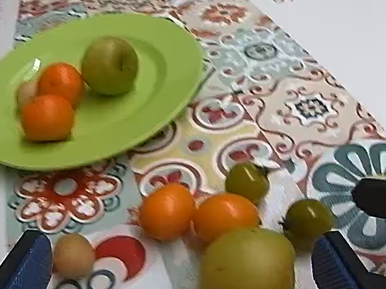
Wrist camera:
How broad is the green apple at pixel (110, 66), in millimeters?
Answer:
49 mm.
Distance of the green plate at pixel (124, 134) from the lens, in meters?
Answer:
0.274 m.
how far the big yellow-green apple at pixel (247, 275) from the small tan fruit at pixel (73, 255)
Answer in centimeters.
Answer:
10.0 cm.
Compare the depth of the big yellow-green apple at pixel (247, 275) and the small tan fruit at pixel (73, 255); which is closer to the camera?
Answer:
The big yellow-green apple.
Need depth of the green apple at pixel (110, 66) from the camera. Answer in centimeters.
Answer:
30.1 cm.
